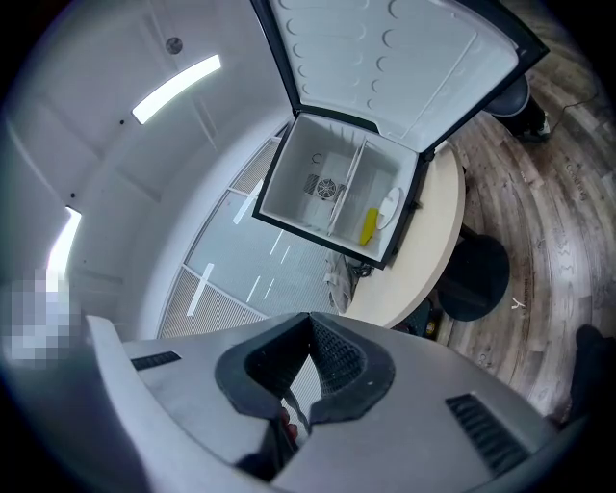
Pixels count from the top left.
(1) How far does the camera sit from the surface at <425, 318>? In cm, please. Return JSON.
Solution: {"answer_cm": 70.3}
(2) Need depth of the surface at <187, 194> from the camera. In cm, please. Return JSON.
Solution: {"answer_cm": 161.8}
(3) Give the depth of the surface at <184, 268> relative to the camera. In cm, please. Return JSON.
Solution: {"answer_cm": 137.9}
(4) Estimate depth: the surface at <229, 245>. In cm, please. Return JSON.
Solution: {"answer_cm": 145.4}
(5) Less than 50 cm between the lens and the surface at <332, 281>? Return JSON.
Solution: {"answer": false}
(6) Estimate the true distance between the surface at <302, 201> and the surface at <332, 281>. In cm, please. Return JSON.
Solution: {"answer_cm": 41.2}
